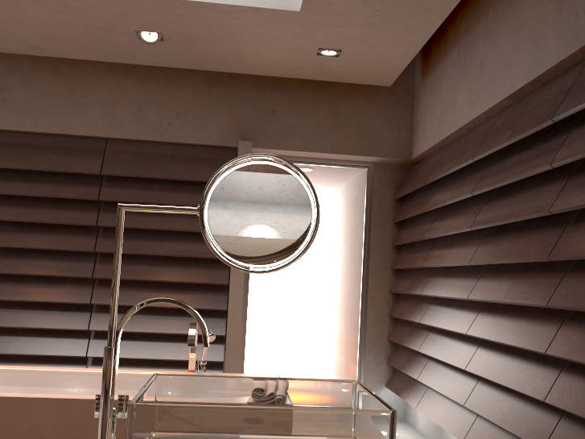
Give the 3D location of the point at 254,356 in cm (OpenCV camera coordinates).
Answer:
(-30, 108, 565)

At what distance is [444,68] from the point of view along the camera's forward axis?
481 centimetres

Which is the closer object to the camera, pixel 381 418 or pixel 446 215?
pixel 381 418

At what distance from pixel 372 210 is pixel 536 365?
2.88 m

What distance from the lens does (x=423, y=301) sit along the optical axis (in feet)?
16.3

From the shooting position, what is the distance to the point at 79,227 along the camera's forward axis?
5360 mm

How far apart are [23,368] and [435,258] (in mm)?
2481

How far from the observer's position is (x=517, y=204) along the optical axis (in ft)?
10.8

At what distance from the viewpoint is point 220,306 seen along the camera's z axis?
5310mm

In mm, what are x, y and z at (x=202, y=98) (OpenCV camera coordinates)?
(-685, -921, 5494)

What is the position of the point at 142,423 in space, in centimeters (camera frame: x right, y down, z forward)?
(-22, 30, 107)

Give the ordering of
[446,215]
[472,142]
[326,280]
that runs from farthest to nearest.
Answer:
1. [326,280]
2. [446,215]
3. [472,142]

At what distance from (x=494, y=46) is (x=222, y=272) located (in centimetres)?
260

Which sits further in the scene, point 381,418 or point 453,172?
point 453,172

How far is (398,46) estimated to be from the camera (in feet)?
14.6

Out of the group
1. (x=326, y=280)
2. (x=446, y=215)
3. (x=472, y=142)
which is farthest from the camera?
(x=326, y=280)

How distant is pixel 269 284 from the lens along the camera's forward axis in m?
5.70

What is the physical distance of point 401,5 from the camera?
3.80m

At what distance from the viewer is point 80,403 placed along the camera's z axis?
285 cm

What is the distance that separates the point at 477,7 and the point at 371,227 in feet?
6.96

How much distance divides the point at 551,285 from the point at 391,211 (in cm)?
295

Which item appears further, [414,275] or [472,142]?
[414,275]

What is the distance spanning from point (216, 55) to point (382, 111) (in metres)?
1.45
